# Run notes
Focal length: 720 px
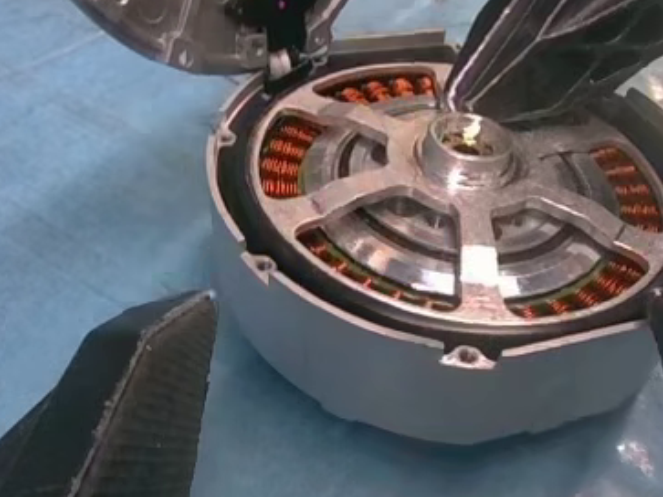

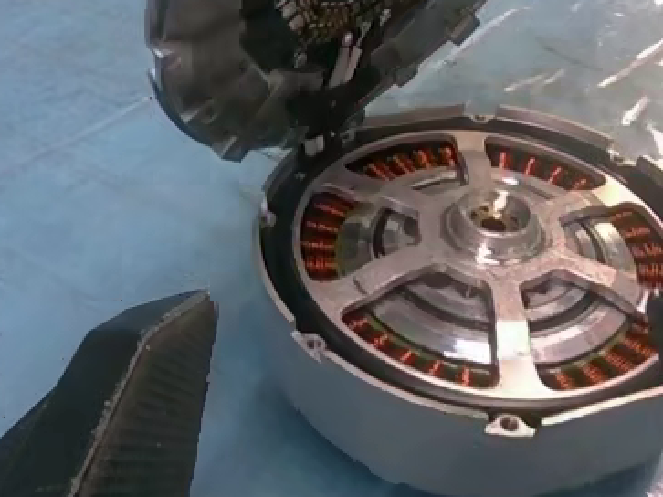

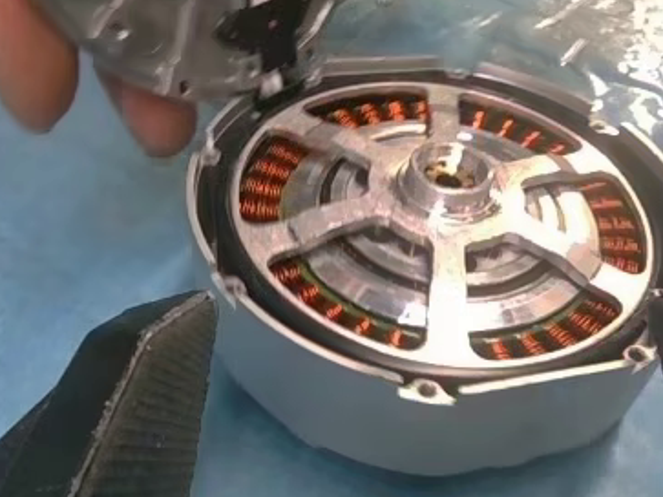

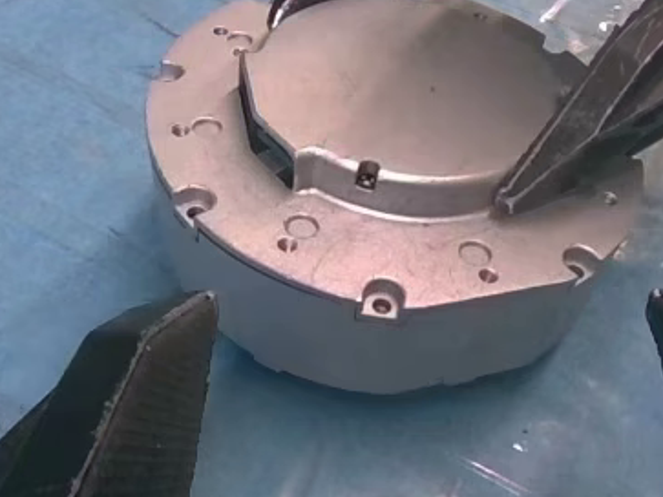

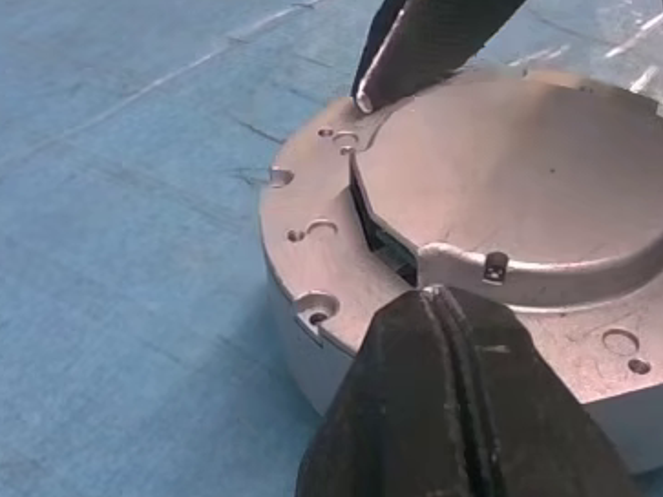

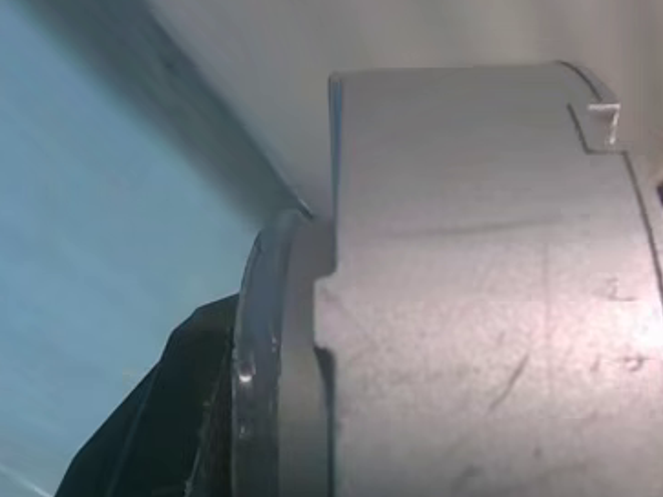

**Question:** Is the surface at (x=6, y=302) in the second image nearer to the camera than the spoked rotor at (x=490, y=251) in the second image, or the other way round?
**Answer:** The spoked rotor at (x=490, y=251) in the second image

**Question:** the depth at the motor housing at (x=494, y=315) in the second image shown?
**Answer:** Approximately 12.5 centimeters

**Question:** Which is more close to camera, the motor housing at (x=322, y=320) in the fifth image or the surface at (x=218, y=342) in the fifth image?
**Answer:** The motor housing at (x=322, y=320) in the fifth image

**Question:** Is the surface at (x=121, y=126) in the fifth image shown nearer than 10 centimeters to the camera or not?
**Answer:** Nope

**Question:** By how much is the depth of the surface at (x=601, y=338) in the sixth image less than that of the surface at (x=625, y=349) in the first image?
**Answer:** 4.5 centimeters

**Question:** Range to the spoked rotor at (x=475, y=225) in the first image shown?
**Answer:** Approximately 11.8 centimeters

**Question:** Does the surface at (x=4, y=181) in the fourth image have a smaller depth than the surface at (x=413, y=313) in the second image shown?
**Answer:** Nope

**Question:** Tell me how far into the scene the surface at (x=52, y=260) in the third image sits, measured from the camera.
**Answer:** Approximately 15.6 centimeters

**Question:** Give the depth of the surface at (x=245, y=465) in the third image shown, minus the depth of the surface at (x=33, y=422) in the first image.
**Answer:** 5.5 centimeters

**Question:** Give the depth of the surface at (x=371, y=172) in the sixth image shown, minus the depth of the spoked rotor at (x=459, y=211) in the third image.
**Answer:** -5.3 centimeters

